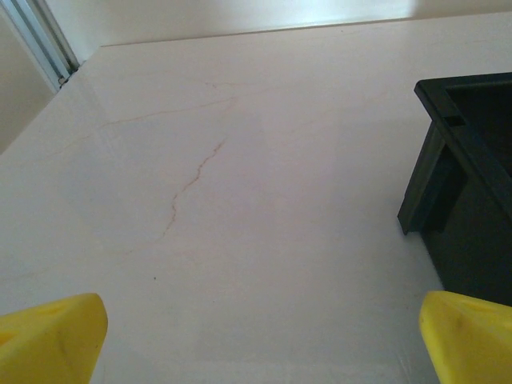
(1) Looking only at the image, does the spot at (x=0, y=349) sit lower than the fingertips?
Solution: Yes.
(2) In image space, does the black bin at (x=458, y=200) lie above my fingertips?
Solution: Yes.
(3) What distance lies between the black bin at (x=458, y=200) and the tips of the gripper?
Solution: 9.7 centimetres, roughly.
